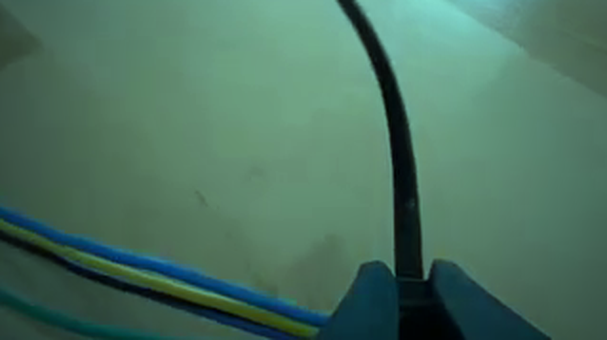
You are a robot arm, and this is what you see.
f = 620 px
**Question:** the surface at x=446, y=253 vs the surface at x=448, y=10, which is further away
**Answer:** The surface at x=448, y=10 is more distant.

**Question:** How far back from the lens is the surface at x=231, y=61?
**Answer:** 7 inches or so.

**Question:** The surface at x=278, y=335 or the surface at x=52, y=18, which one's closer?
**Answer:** The surface at x=278, y=335 is closer.

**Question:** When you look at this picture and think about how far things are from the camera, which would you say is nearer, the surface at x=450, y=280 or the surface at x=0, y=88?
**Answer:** The surface at x=450, y=280 is nearer the lens.

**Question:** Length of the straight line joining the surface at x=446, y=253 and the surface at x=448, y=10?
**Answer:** I'd say 3 inches.

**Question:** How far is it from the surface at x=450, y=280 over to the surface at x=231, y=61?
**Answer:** I get 4 inches.

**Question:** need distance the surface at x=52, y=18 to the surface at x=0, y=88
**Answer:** Approximately 1 inch.

